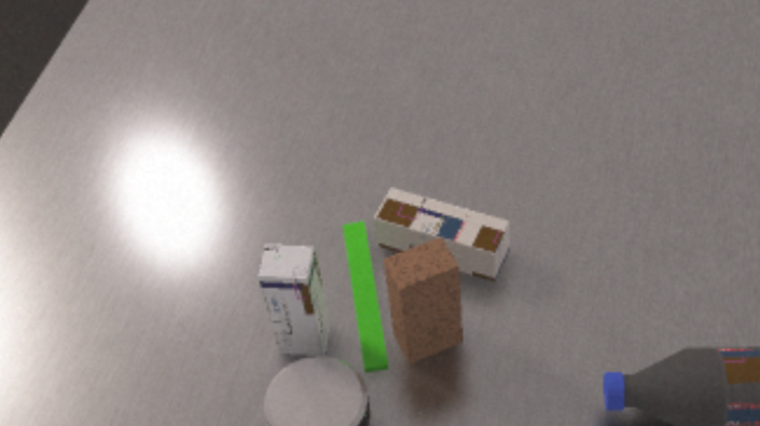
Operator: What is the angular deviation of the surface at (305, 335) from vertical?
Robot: 0 deg
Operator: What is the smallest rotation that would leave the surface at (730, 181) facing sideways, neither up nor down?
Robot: 90 deg
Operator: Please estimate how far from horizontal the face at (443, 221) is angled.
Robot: 0 deg
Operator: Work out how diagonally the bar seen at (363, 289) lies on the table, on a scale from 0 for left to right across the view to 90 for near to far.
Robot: 82 deg
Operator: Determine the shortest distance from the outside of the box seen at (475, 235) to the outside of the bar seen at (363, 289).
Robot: 0.8 cm
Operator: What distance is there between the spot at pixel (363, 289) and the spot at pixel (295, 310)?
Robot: 10.3 cm
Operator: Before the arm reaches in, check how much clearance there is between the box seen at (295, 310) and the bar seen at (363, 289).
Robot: 2.4 cm
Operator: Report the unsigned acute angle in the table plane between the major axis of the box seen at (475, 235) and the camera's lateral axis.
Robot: 24 deg
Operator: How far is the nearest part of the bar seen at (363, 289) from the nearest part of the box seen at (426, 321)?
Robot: 0.9 cm
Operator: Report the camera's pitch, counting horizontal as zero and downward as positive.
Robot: 50 deg
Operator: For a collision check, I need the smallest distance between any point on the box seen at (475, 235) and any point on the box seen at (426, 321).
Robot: 4.7 cm
